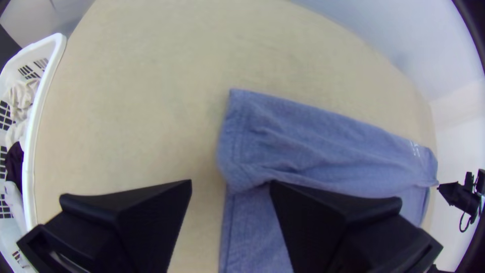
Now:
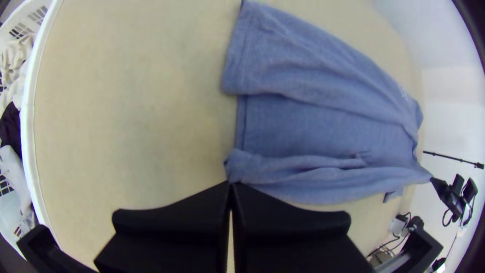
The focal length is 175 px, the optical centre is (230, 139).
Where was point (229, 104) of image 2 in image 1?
[214, 218]
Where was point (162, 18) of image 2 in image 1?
[144, 116]
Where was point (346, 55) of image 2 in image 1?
[354, 136]
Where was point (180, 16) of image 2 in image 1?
[163, 114]
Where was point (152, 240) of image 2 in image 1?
on the gripper
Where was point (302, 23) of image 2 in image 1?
[303, 109]
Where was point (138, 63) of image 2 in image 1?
[122, 168]
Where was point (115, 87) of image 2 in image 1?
[103, 188]
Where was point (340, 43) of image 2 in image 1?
[348, 122]
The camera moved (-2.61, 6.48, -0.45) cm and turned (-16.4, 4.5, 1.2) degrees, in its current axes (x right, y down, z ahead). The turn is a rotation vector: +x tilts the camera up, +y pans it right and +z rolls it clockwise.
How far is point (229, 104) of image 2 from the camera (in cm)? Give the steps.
Match in image 1: (214, 218)
Lens distortion: too large to triangulate
Depth ≈ 17.2 cm
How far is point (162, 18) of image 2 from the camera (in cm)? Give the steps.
Match in image 1: (144, 116)
Lens distortion: too large to triangulate
Depth ≈ 14.4 cm
